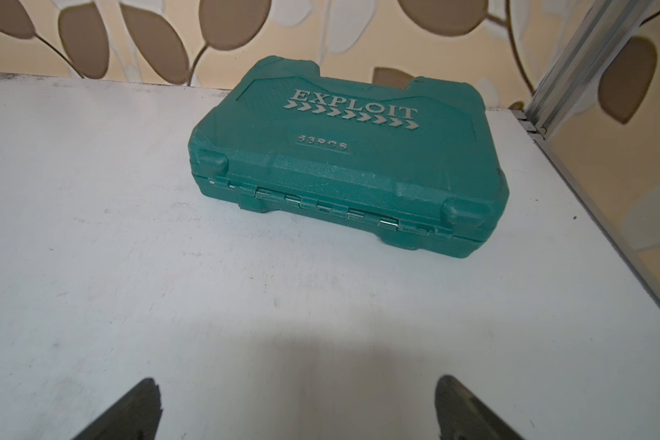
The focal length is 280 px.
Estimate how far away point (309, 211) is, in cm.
22.4
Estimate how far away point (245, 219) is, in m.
0.239
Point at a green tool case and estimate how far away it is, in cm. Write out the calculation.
Location: (345, 165)
Opposite edges: (194, 127), (505, 177)
Size in the image = √((505 − 194)² + (177 − 127)²) = 315 px
True size ≈ 23.7 cm
Depth = focal length × true size / size in the image = 280 × 23.7 / 315 = 21.1 cm
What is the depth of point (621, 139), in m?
0.266
